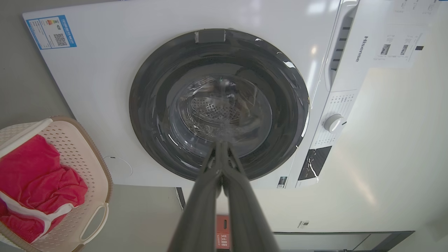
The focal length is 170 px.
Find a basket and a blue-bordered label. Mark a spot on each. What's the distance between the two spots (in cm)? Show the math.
Basket: pixel (64, 133), depth: about 43.1 cm
Blue-bordered label: pixel (50, 30), depth: about 39.7 cm
Offset in the image plane: about 25.4 cm
Depth offset = 43.1 - 39.7 = 3.4 cm
Distance = sqrt(offset in the image plane^2 + depth offset^2) = sqrt(25.4^2 + 3.4^2) = 25.6 cm
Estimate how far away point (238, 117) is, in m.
0.567
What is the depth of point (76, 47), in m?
0.419
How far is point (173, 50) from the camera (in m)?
0.410
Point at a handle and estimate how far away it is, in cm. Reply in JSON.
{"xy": [84, 240], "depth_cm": 42.2}
